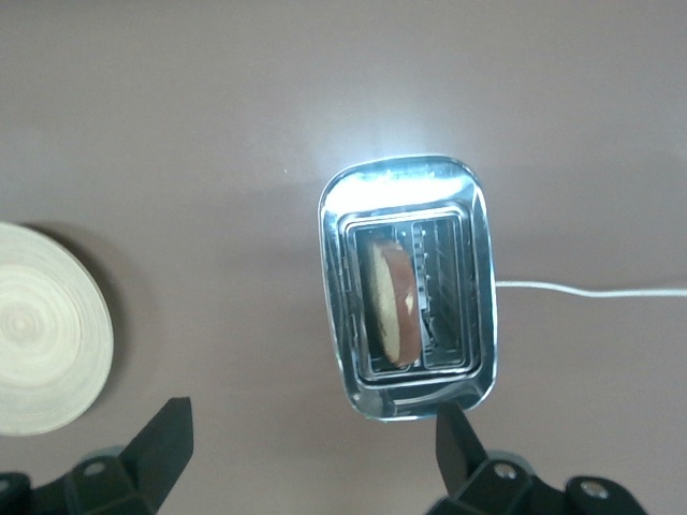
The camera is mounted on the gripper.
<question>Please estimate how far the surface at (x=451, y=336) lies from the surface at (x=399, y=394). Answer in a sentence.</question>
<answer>As the crow flies, the surface at (x=451, y=336) to the surface at (x=399, y=394) is 8 cm.</answer>
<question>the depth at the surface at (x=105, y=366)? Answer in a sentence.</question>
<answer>The distance from the camera to the surface at (x=105, y=366) is 57 cm.</answer>
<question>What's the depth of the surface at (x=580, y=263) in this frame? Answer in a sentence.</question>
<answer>Relative to the camera, the surface at (x=580, y=263) sits at a depth of 55 cm.</answer>
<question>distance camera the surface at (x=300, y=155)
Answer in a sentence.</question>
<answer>Relative to the camera, the surface at (x=300, y=155) sits at a depth of 54 cm.</answer>
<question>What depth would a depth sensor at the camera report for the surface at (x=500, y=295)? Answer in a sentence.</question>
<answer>The z-distance from the camera to the surface at (x=500, y=295) is 56 cm.</answer>
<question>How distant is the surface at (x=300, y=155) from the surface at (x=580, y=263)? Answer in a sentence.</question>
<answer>Taking depth into account, the surface at (x=580, y=263) and the surface at (x=300, y=155) are 40 cm apart.</answer>
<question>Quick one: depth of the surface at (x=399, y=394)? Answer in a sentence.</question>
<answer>Looking through the camera, the surface at (x=399, y=394) is about 40 cm away.</answer>
